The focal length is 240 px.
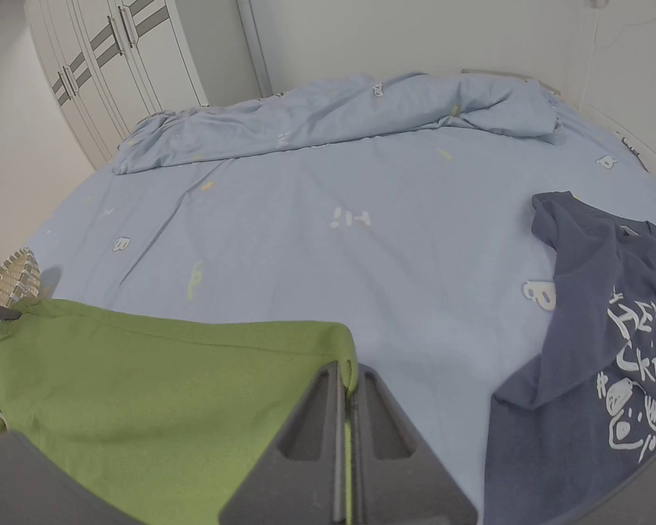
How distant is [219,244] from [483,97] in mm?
583

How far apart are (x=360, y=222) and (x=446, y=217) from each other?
102 millimetres

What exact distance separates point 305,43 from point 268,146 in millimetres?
1113

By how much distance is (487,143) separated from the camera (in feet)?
1.203

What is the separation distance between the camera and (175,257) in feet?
0.978

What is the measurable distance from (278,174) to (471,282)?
336 mm

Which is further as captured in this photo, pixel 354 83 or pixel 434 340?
pixel 354 83

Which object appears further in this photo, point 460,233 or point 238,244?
point 238,244

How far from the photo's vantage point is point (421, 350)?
176 mm

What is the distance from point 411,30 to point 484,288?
1.384 metres

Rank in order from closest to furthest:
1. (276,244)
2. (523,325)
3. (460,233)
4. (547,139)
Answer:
1. (523,325)
2. (460,233)
3. (276,244)
4. (547,139)

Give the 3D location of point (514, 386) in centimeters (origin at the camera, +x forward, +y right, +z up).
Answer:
(13.7, 13.3, -9.3)

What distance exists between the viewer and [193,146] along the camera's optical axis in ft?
1.785

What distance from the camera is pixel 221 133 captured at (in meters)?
0.524

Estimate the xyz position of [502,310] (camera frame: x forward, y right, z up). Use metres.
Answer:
(0.179, 0.150, -0.044)

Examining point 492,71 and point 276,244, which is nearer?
point 276,244

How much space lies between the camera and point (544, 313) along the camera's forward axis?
0.166 metres

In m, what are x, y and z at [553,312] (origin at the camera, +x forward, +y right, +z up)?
(0.160, 0.196, -0.048)

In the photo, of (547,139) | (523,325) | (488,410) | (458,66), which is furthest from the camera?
(458,66)

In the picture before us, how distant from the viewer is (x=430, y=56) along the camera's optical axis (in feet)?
3.054

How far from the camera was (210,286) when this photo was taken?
0.255 metres

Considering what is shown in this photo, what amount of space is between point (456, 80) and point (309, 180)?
1.365 ft

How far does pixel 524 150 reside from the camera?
336 mm
